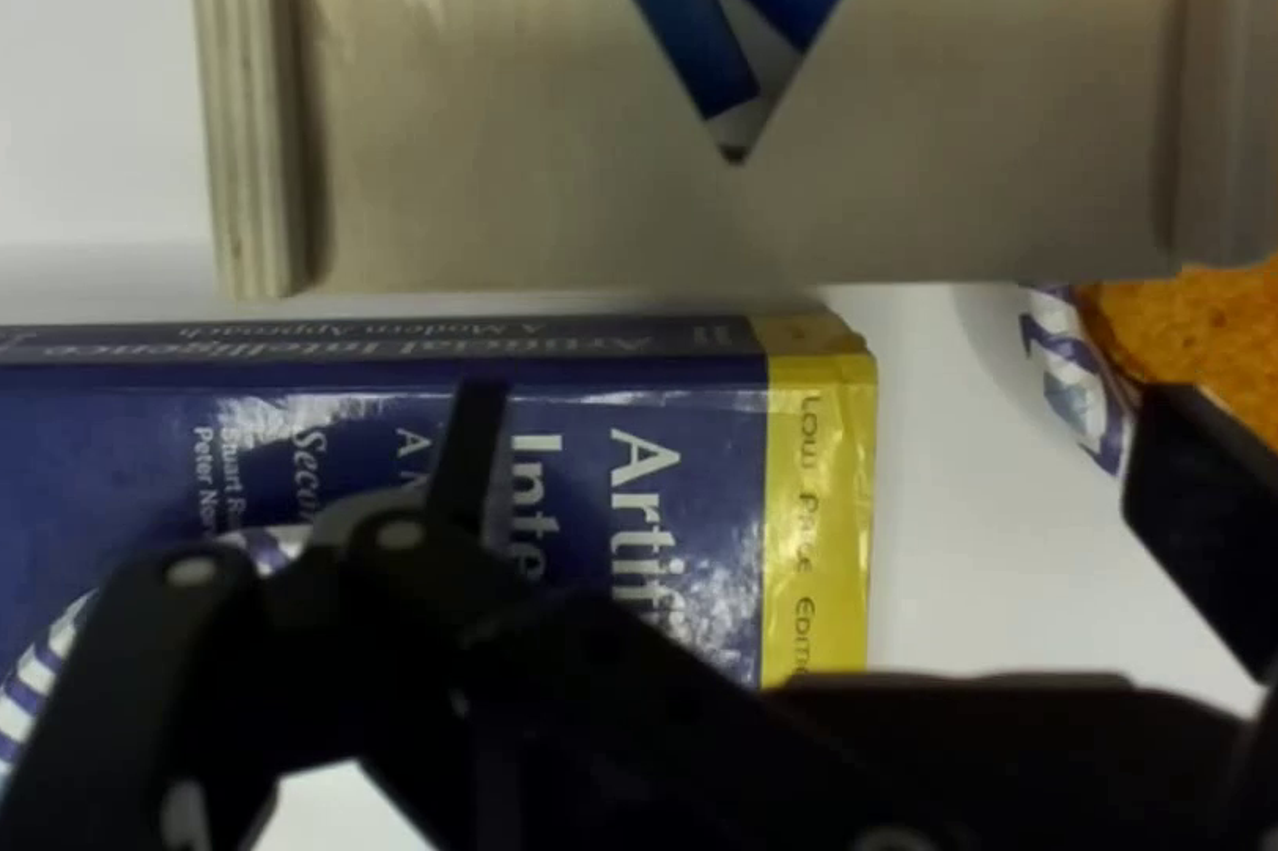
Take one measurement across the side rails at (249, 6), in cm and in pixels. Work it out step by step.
Physical span ≈ 1.3 cm
Edges: (193, 11), (297, 2)
Span in pixels = sqrt((297 - 193)^2 + (11 - 2)^2) = 104 px
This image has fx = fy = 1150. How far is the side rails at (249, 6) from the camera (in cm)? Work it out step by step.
Distance = focal length * physical span / span in pixels = 1150 * 1.3 / 104 = 14.4 cm
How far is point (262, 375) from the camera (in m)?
0.259
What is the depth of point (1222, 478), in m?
0.135
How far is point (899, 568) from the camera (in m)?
0.302
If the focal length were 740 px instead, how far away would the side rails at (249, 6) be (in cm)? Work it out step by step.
Distance = focal length * physical span / span in pixels = 740 * 1.3 / 104 = 9.2 cm
